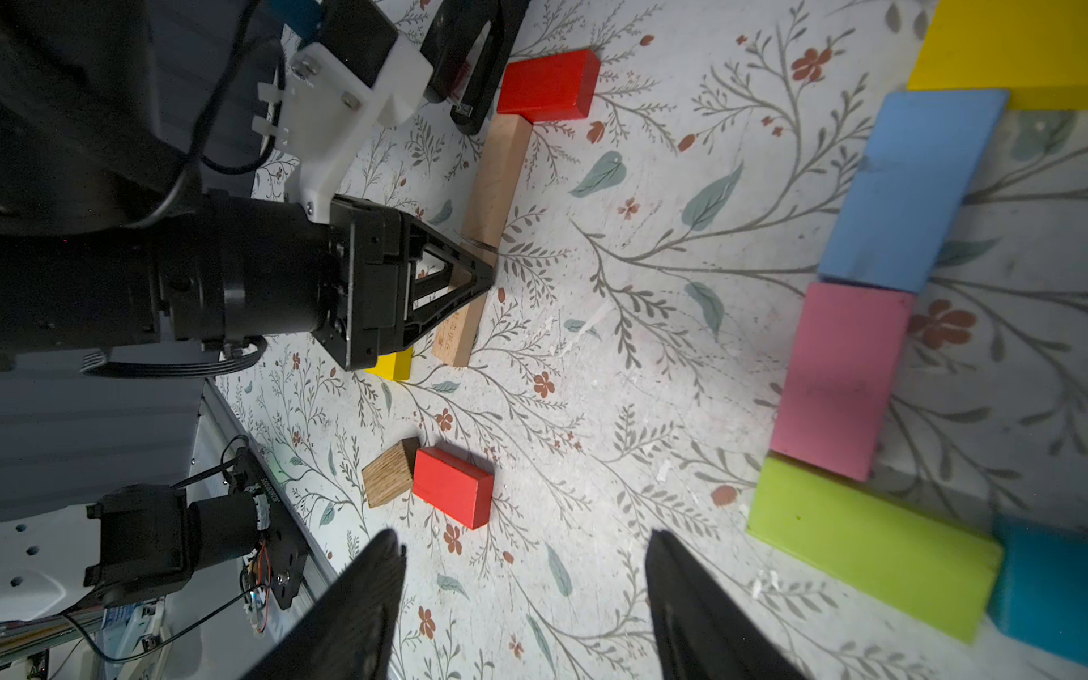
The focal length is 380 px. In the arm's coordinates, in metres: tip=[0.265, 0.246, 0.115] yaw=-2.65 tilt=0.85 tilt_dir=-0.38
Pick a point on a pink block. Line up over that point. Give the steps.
Pink block: pixel (851, 329)
Where the gripper would land: (662, 477)
Offset right in the image ≈ 0.073 m
Offset up in the image ≈ 0.057 m
Image right, in the arm's axes = (cos(yaw), sin(yaw)) = (cos(-2.65), sin(-2.65)) = (-0.882, -0.472)
Image up, in the arm's axes = (-sin(yaw), cos(yaw)) = (0.472, -0.882)
Move = offset right * image right + offset up * image up = 0.073 * (-0.882, -0.472) + 0.057 * (0.472, -0.882) = (-0.037, -0.085) m
New position = tip + move = (0.265, 0.246) + (-0.037, -0.085) = (0.228, 0.161) m
Distance to move = sqrt((-0.037)^2 + (-0.085)^2) = 0.093 m
Already lined up (within 0.02 m)? 0.093 >= 0.02, so no
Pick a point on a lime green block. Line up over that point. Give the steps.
Lime green block: pixel (927, 565)
Where the gripper would land: (662, 477)
Offset right in the image ≈ 0.085 m
Offset up in the image ≈ -0.011 m
Image right, in the arm's axes = (cos(yaw), sin(yaw)) = (cos(-2.65), sin(-2.65)) = (-0.882, -0.472)
Image up, in the arm's axes = (-sin(yaw), cos(yaw)) = (0.472, -0.882)
Move = offset right * image right + offset up * image up = 0.085 * (-0.882, -0.472) + (-0.011) * (0.472, -0.882) = (-0.080, -0.030) m
New position = tip + move = (0.265, 0.246) + (-0.080, -0.030) = (0.185, 0.216) m
Distance to move = sqrt((-0.080)^2 + (-0.030)^2) = 0.085 m
Already lined up (within 0.02 m)? 0.085 >= 0.02, so no
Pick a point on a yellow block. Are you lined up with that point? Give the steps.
Yellow block: pixel (391, 369)
Where the gripper would land: (662, 477)
Offset right in the image ≈ -0.195 m
Offset up in the image ≈ 0.052 m
Image right, in the arm's axes = (cos(yaw), sin(yaw)) = (cos(-2.65), sin(-2.65)) = (-0.882, -0.472)
Image up, in the arm's axes = (-sin(yaw), cos(yaw)) = (0.472, -0.882)
Move = offset right * image right + offset up * image up = -0.195 * (-0.882, -0.472) + 0.052 * (0.472, -0.882) = (0.197, 0.046) m
New position = tip + move = (0.265, 0.246) + (0.197, 0.046) = (0.462, 0.292) m
Distance to move = sqrt(0.197^2 + 0.046^2) = 0.202 m
Lined up (within 0.02 m)? 0.202 >= 0.02, so no
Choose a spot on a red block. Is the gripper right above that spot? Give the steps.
Red block: pixel (549, 86)
Where the gripper would land: (662, 477)
Offset right in the image ≈ -0.048 m
Offset up in the image ≈ 0.199 m
Image right, in the arm's axes = (cos(yaw), sin(yaw)) = (cos(-2.65), sin(-2.65)) = (-0.882, -0.472)
Image up, in the arm's axes = (-sin(yaw), cos(yaw)) = (0.472, -0.882)
Move = offset right * image right + offset up * image up = -0.048 * (-0.882, -0.472) + 0.199 * (0.472, -0.882) = (0.136, -0.153) m
New position = tip + move = (0.265, 0.246) + (0.136, -0.153) = (0.401, 0.093) m
Distance to move = sqrt(0.136^2 + (-0.153)^2) = 0.205 m
Lined up (within 0.02 m)? 0.205 >= 0.02, so no
